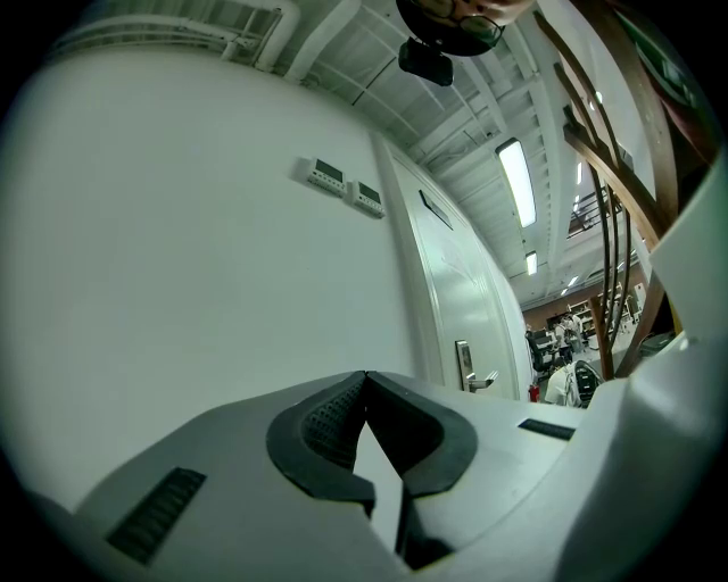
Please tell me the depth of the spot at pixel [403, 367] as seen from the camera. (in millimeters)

286 mm

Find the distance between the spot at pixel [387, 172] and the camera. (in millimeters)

543 mm

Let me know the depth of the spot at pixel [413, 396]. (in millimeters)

73 mm

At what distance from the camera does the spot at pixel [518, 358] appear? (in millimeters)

1148 mm

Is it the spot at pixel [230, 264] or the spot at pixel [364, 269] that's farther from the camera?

The spot at pixel [364, 269]

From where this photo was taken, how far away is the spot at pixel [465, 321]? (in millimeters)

566 mm

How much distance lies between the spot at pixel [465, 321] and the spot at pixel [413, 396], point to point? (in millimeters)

604 mm

